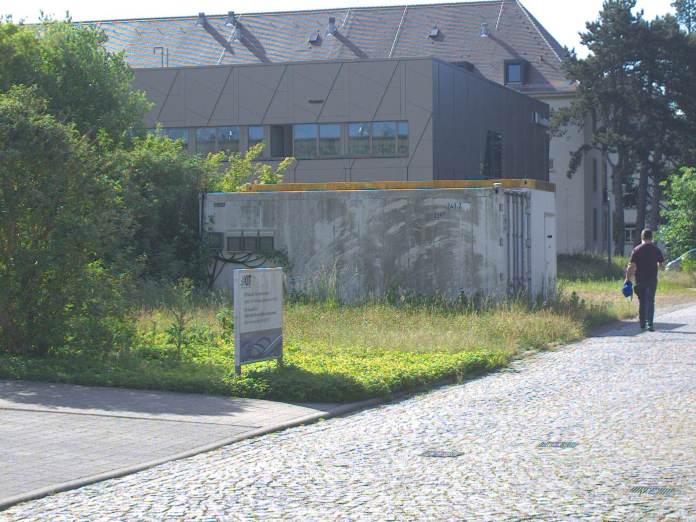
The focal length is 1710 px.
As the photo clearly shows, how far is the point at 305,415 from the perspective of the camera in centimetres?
1546

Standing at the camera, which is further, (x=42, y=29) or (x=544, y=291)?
(x=42, y=29)

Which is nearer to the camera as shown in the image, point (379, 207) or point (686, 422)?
point (686, 422)

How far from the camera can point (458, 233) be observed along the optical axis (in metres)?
31.8

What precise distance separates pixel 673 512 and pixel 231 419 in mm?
5949

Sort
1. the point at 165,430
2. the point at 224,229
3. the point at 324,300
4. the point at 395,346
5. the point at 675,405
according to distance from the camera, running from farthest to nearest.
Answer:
the point at 224,229 → the point at 324,300 → the point at 395,346 → the point at 675,405 → the point at 165,430

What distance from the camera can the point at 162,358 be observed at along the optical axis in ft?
62.7

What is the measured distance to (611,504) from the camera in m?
9.82

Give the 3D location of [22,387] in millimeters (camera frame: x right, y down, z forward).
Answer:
(-3122, 1207, 16535)

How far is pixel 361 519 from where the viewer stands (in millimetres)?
9469

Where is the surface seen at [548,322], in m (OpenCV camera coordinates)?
(3.08, 0.93, 26.28)

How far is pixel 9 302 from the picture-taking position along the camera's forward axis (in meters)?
19.9

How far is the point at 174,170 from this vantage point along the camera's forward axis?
33.6 metres

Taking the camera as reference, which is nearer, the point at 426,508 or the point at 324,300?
the point at 426,508

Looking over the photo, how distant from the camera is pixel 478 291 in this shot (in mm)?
31467

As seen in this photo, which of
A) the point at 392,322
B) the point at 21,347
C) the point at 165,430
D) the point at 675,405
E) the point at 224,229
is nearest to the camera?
the point at 165,430

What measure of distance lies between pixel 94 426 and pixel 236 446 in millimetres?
1492

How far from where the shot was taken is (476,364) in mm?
20979

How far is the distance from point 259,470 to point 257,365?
6660 millimetres

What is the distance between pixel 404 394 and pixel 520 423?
9.83 feet

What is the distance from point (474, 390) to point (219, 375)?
296 cm

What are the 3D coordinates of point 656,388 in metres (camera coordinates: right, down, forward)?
(3.32, 1.36, 18.42)

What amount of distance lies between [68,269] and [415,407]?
5.50 m
